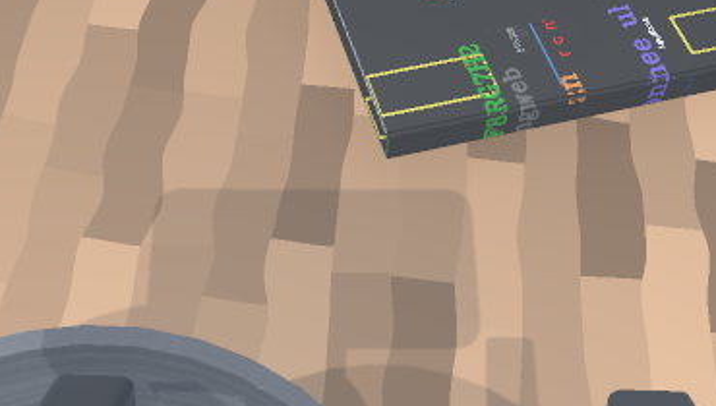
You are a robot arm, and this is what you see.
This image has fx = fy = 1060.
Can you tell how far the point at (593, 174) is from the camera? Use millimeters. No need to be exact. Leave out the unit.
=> 282
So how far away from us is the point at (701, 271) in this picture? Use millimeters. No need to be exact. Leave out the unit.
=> 265
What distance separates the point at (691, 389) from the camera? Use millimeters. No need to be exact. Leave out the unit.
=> 246
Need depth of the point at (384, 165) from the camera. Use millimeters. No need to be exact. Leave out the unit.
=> 281
